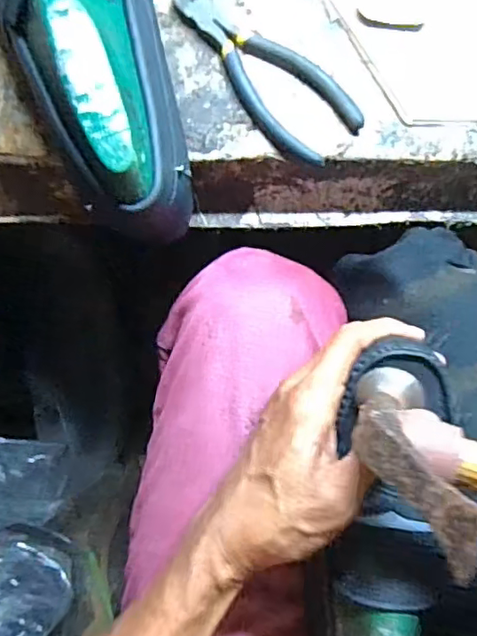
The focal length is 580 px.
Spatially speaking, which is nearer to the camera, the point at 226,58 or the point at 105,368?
the point at 226,58

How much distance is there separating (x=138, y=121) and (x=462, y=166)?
0.222 meters

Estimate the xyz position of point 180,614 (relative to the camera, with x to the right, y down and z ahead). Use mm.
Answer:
(-31, 159, 330)

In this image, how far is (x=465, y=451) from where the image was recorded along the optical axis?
0.275 meters

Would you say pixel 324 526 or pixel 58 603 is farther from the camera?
pixel 58 603

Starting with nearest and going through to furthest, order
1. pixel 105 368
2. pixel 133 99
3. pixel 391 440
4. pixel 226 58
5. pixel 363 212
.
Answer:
pixel 391 440, pixel 133 99, pixel 226 58, pixel 363 212, pixel 105 368

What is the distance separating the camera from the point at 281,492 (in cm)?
32.0

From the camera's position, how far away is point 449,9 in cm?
38.0

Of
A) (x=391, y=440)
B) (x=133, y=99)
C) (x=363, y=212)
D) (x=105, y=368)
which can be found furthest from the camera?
(x=105, y=368)

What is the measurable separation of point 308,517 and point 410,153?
237 millimetres

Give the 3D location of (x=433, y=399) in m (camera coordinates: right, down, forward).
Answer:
(0.112, 0.047, 0.338)

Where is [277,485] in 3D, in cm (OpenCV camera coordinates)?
(2.1, 8.9, 32.1)

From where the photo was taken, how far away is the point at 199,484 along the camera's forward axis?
0.380 meters

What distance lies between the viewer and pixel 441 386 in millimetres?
339

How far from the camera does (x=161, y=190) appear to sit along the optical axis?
323 millimetres

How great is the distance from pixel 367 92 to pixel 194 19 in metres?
0.126

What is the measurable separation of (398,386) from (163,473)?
170mm

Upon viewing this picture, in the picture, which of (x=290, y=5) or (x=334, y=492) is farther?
(x=290, y=5)

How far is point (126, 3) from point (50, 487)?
0.645m

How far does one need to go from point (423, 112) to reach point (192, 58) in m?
0.161

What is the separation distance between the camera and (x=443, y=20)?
0.381m

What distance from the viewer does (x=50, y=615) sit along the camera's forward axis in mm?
615

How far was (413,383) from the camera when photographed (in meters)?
0.334
